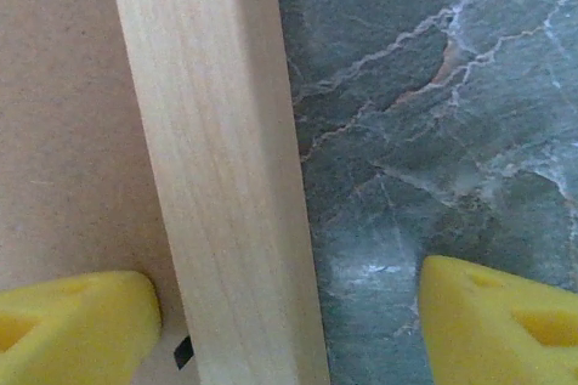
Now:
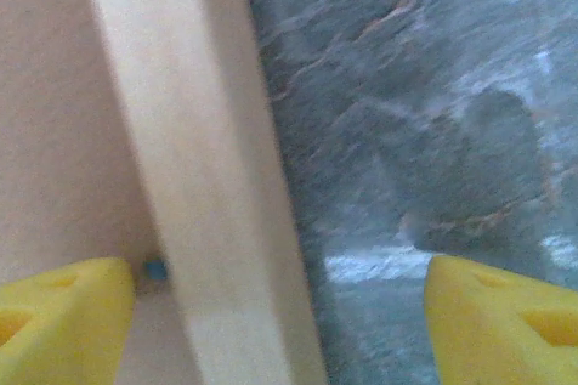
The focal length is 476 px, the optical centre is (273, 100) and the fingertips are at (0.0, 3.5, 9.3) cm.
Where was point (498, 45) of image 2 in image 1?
[536, 129]
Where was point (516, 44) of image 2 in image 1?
[555, 130]
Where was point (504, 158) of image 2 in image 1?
[531, 242]
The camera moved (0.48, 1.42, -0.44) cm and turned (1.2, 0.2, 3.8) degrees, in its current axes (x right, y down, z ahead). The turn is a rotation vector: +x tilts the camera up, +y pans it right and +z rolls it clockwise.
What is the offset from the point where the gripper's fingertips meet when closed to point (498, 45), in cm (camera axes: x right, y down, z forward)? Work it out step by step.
Match in image 1: (536, 129)
Lens distortion: small
Without the rotation = (536, 129) rotated by (-1.2, -0.2, -3.8) degrees = (536, 122)
Disparity in y = 122 - 45 = 77 px
Pixels from centre = 122 - 100 = 22 px
Depth = (focal length · move down - pixels from centre · move ahead) / disparity = (476 · 1.42 - 22 · (-0.44)) / 77 = (675.92 - (-9.68)) / 77 = 685.6 / 77 = 8.9 cm
Right of the camera = (x - centre x) · depth / focal length = (498 - 273) · 8.9 / 476 = 4.2 cm
Down from the camera = (y - centre y) · depth / focal length = (45 - 100) · 8.9 / 476 = -1.0 cm
Offset = (right, down, depth) - fingertips = (4.2, -1.0, 8.9) - (0.0, 3.5, 9.3) = (4.2, -4.5, -0.4) cm
Would the fingertips close on that exact spot? no
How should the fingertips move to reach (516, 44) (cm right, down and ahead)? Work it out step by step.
Match in image 1: (555, 130)
Lens distortion: small
Without the rotation = (555, 130) rotated by (-1.2, -0.2, -3.8) degrees = (555, 121)
Disparity in y = 121 - 44 = 77 px
Pixels from centre = 121 - 100 = 21 px
Depth = (focal length · move down - pixels from centre · move ahead) / disparity = (476 · 1.42 - 21 · (-0.44)) / 77 = (675.92 - (-9.24)) / 77 = 685.16 / 77 = 8.9 cm
Right of the camera = (x - centre x) · depth / focal length = (516 - 273) · 8.9 / 476 = 4.5 cm
Down from the camera = (y - centre y) · depth / focal length = (44 - 100) · 8.9 / 476 = -1.0 cm
Offset = (right, down, depth) - fingertips = (4.5, -1.0, 8.9) - (0.0, 3.5, 9.3) = (4.5, -4.5, -0.4) cm
Would the fingertips close on that exact spot? no
